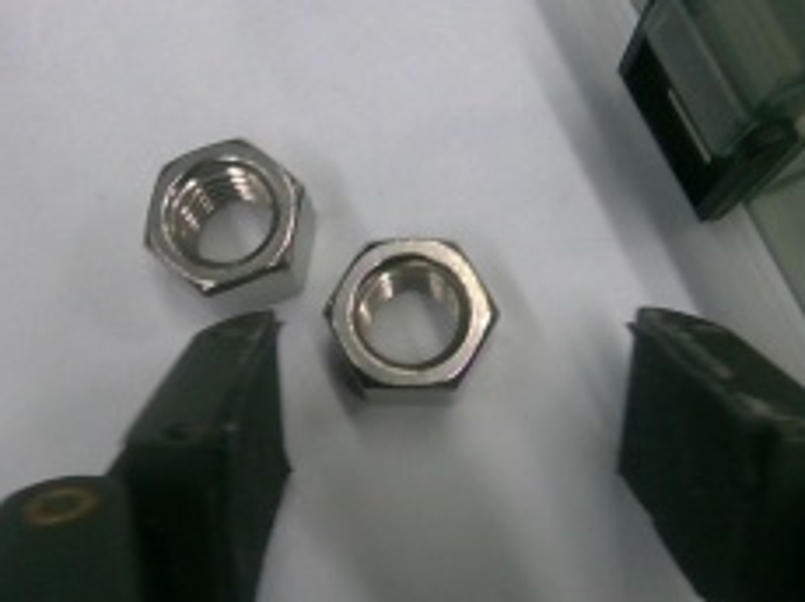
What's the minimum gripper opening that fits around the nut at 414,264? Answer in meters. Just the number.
0.022
